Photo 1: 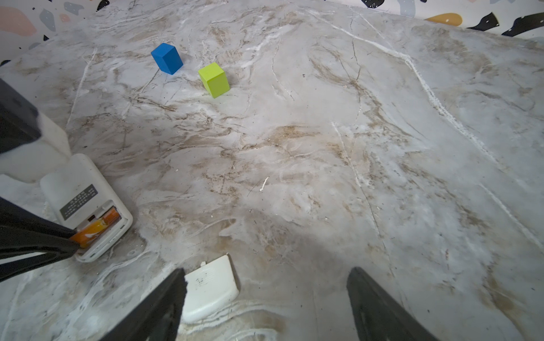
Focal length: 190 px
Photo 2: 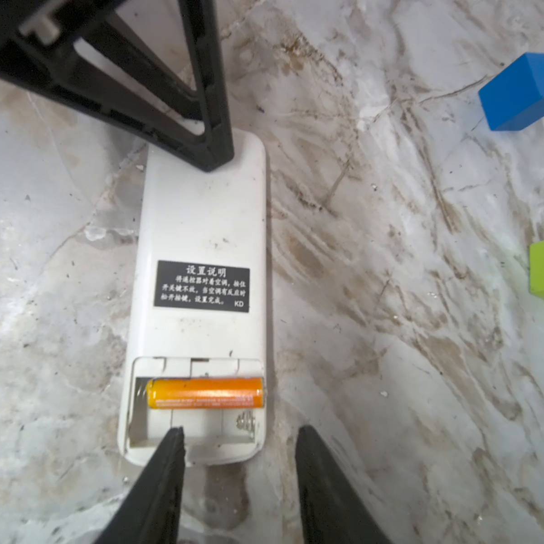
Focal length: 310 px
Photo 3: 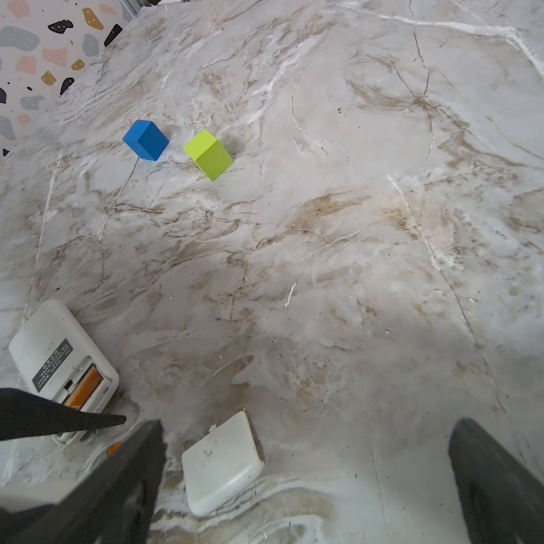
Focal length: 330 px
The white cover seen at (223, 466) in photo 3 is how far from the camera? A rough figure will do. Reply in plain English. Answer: That's 19 centimetres.
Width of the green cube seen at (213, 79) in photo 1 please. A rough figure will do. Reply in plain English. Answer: Looks like 3 centimetres.
